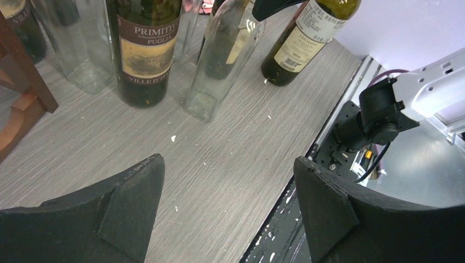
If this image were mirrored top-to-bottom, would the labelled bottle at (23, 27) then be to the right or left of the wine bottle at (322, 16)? left
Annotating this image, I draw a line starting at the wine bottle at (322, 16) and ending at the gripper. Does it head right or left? left
